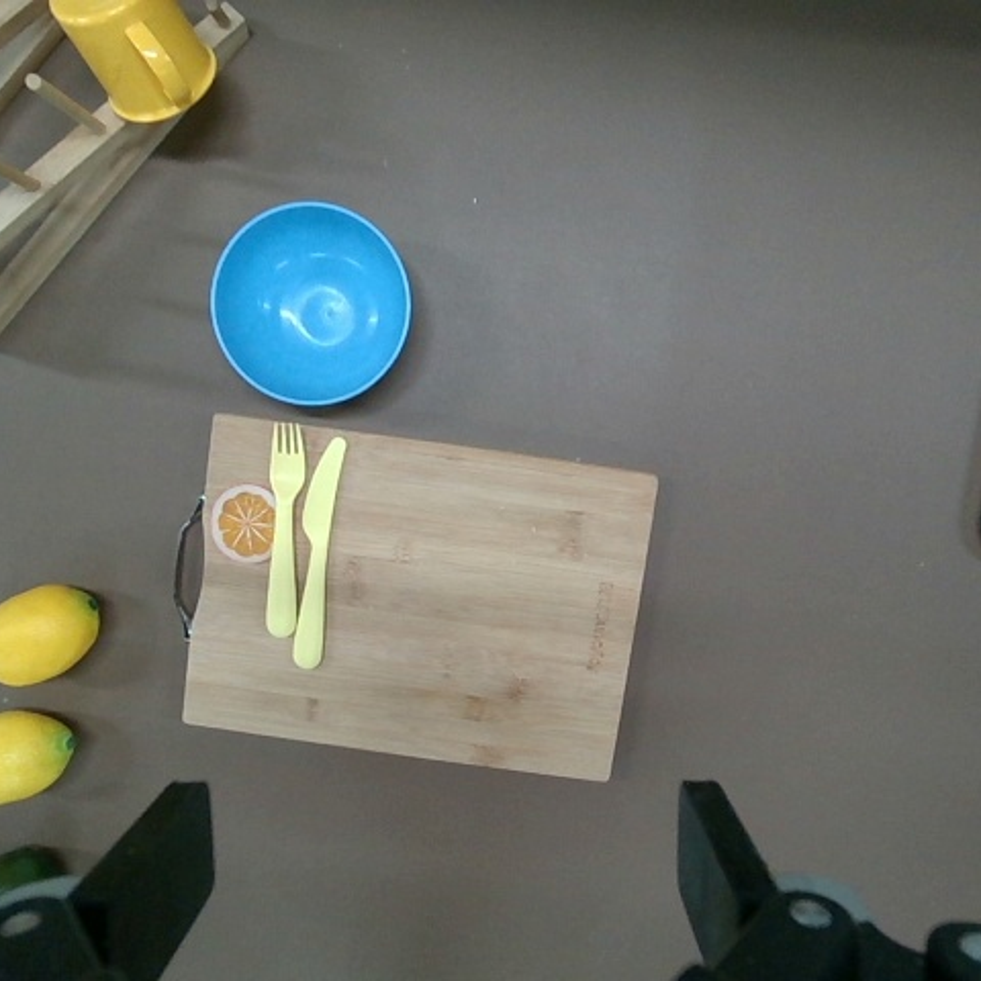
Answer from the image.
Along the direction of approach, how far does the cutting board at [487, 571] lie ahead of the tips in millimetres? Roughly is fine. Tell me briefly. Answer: 426 mm in the pointing direction.
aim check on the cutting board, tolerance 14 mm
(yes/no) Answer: No
